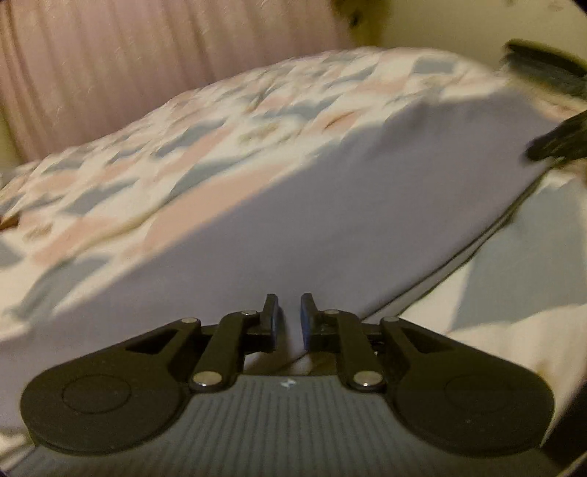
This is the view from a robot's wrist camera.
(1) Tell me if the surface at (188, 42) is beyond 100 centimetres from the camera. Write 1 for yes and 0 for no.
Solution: 1
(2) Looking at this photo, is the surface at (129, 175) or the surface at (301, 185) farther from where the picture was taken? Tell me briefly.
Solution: The surface at (129, 175) sits farther back.
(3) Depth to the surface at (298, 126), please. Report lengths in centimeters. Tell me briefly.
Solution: Around 45.2 centimetres.
